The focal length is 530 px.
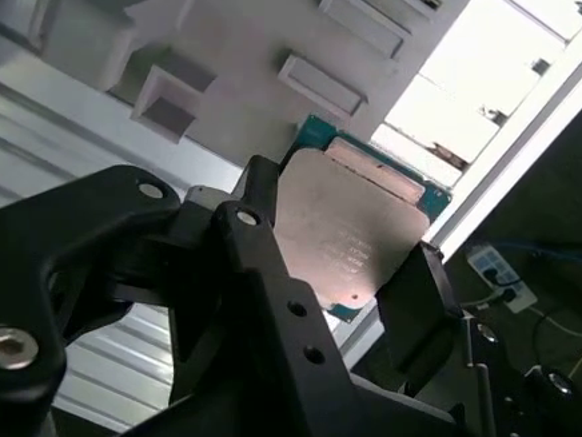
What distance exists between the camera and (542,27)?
327 mm

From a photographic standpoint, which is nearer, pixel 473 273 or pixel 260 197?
pixel 260 197

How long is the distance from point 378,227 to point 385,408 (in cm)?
6.8

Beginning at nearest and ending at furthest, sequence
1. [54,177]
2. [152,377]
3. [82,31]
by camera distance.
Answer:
[82,31] → [54,177] → [152,377]

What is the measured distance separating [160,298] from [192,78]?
0.828 ft

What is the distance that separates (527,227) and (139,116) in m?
1.185

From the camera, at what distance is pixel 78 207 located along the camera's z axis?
0.303 ft

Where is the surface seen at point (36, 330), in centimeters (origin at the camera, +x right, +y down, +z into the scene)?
(-3.2, 1.4, 6.6)

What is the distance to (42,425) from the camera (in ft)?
0.210

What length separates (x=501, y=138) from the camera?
1.184ft

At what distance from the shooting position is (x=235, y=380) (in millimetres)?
80

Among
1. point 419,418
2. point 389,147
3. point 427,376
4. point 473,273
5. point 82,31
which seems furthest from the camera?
point 473,273

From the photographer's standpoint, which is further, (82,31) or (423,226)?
(82,31)

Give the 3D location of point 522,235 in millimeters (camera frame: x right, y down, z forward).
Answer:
(581, 44, 1305)

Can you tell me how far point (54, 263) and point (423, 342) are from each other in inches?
3.56

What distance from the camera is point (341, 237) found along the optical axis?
150 millimetres

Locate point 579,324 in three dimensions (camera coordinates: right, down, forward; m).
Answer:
(0.797, 0.290, 1.413)

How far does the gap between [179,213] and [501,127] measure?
0.302 meters

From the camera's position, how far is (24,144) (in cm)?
39.1

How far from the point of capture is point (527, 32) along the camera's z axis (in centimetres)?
32.9

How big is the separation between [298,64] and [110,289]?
0.843ft

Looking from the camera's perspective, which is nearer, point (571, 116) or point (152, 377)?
point (571, 116)

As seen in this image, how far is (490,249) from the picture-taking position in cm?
132.2
